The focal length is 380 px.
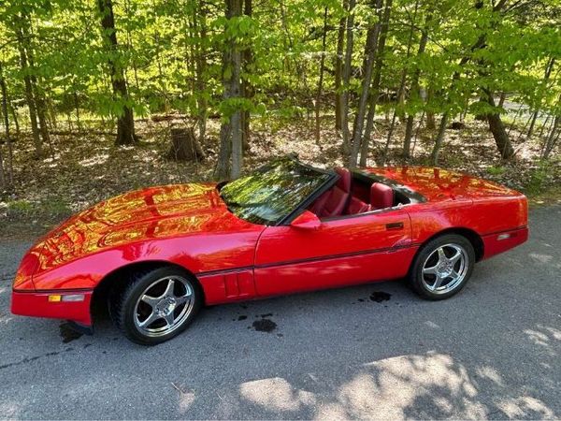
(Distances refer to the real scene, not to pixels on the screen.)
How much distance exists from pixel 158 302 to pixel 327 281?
132 centimetres

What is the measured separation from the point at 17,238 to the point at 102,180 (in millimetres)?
2851

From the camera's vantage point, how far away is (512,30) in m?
5.18

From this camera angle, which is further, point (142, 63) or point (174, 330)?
point (142, 63)

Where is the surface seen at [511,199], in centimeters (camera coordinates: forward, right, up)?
(362, 218, 10)

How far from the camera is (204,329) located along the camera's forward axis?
3.01 m

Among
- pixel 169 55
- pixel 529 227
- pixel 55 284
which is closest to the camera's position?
pixel 55 284

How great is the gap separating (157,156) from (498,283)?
752 cm

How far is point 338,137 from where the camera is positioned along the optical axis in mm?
11430

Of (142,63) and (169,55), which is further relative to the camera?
(169,55)

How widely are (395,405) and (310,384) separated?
52 centimetres

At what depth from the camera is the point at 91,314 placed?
2.66m

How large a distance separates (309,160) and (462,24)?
4238 mm

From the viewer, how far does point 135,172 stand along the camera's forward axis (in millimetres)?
7914

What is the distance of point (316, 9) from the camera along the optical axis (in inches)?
239

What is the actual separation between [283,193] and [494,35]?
13.7ft

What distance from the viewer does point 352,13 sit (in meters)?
5.75

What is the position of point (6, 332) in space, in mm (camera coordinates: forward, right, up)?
(2945, -2100, -934)

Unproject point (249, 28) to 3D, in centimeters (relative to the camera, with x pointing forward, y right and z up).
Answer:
(409, -33, 193)

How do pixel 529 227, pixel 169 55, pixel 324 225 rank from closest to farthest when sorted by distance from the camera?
pixel 324 225, pixel 529 227, pixel 169 55

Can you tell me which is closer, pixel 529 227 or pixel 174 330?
pixel 174 330

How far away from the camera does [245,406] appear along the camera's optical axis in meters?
2.30

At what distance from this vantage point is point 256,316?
10.4 feet
